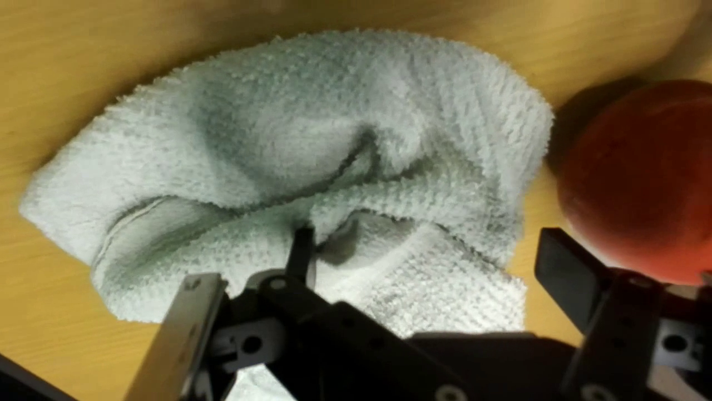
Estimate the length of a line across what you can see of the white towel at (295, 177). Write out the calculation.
True size ≈ 18.8 cm
Opposite edges: (47, 164), (526, 190)
Size in pixels = √((526 − 47)² + (190 − 164)²) = 480 px
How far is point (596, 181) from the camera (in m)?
0.142
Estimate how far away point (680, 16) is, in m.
0.151
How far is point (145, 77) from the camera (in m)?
0.146
